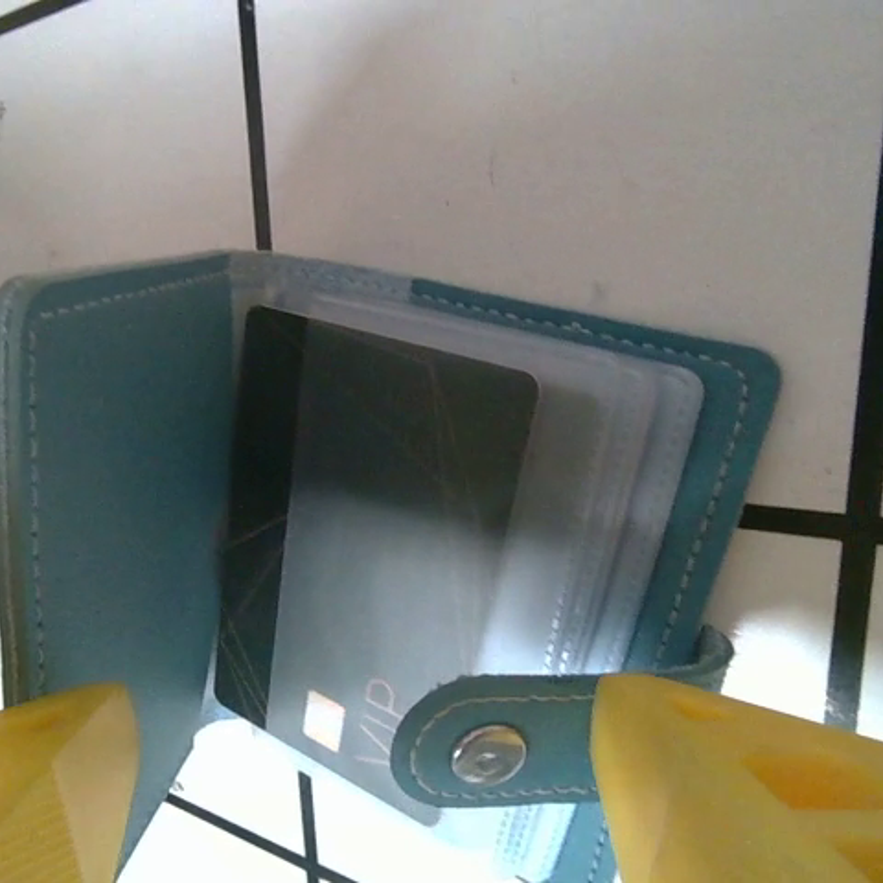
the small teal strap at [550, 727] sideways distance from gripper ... right by 2.6 cm
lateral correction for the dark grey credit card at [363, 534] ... right by 0.1 cm
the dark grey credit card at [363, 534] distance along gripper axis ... 4.1 cm
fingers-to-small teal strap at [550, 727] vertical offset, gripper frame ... down by 0.4 cm
